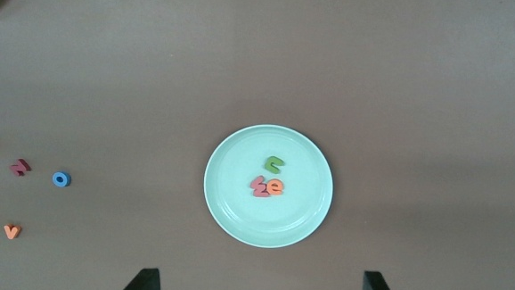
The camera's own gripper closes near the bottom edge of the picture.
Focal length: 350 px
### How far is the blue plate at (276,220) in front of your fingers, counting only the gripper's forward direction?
39.0 cm

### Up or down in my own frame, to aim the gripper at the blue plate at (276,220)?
down

